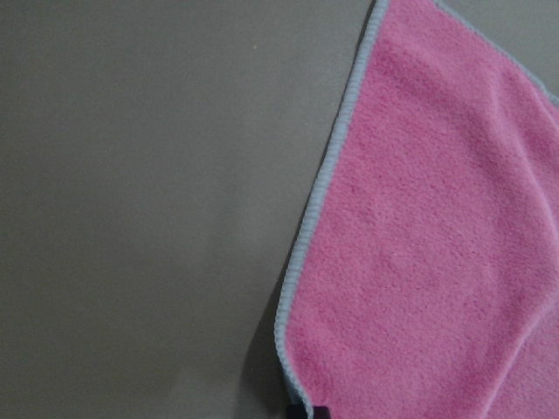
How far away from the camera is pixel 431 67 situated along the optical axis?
206mm

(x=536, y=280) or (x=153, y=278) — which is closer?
(x=153, y=278)

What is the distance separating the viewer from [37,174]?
141mm

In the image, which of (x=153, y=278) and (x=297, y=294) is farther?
(x=297, y=294)

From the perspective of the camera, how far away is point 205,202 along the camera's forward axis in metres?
0.163

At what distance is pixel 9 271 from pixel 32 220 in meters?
0.019

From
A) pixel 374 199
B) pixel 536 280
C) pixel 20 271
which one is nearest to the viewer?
pixel 20 271

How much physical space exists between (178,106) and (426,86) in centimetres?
12.4

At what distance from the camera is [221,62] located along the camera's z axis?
0.555 feet

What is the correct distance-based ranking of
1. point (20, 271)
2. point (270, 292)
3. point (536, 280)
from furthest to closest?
1. point (536, 280)
2. point (270, 292)
3. point (20, 271)

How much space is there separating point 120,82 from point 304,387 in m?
0.142

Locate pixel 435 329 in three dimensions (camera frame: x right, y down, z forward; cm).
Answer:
(7.7, 5.8, 20.0)

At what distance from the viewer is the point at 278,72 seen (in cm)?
17.9

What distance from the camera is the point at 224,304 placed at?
0.535 feet

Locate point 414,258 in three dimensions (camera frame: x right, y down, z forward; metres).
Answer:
(0.066, 0.023, 0.198)

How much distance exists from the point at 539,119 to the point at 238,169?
0.182 meters

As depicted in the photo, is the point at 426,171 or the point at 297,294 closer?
the point at 297,294

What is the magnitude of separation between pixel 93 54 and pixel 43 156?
1.67 inches

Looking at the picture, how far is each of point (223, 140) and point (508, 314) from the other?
172 millimetres

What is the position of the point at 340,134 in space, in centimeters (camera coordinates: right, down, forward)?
(2.8, -3.6, 18.8)

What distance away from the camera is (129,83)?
0.154 m

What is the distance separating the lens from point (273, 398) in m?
0.168

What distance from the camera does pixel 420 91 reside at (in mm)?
204
